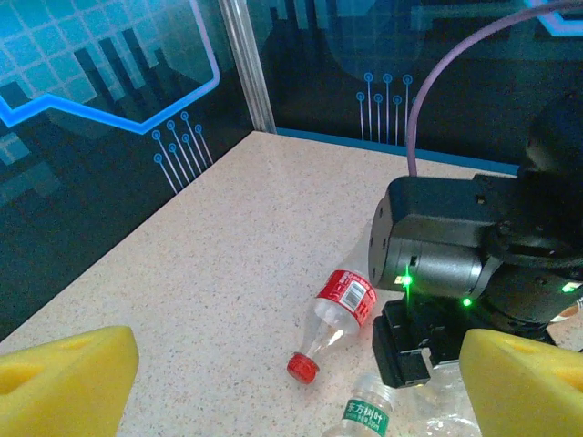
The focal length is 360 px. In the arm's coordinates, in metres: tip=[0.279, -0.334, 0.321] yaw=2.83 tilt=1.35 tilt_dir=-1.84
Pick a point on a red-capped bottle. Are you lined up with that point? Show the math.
Red-capped bottle: pixel (344, 302)
Spot straight below the gripper: below the picture
Offset right in the picture ~ 0.012 m
Offset up in the picture ~ 0.190 m
Picture right, in the arm's axes = (cos(yaw), sin(yaw)) = (cos(2.83), sin(2.83)) = (-0.952, 0.307)
Picture up, in the arm's axes = (-sin(yaw), cos(yaw)) = (-0.307, -0.952)
Move = offset right * picture right + offset up * picture up = 0.012 * (-0.952, 0.307) + 0.190 * (-0.307, -0.952) = (-0.070, -0.177) m
Goal = tip + move = (0.279, -0.334) + (-0.070, -0.177) = (0.209, -0.511) m
Length of the move = sqrt((-0.070)**2 + (-0.177)**2) = 0.190 m
Lined up (within 0.02 m)? 0.190 >= 0.02, so no
